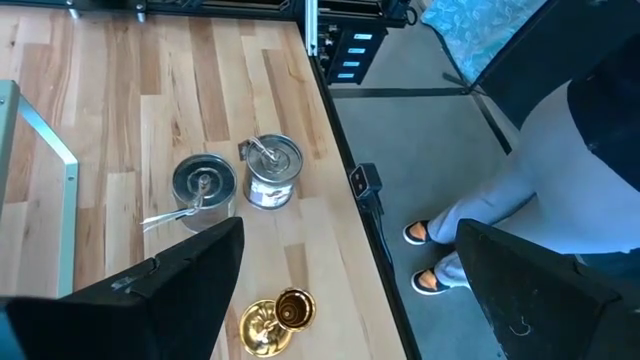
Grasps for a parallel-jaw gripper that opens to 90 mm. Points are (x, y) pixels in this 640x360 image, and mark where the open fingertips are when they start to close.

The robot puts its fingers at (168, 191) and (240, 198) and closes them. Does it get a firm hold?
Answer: Yes

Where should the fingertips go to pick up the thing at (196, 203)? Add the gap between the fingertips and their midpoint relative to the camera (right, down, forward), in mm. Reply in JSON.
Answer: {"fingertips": [[168, 200], [241, 192]], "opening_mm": 90, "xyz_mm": [-149, 17, 416]}

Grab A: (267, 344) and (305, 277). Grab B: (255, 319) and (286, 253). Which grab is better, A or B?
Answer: A

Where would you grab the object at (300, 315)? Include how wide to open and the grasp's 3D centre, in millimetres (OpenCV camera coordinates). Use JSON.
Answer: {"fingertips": [[276, 286], [307, 336]], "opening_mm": 68, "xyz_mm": [-37, 154, 386]}

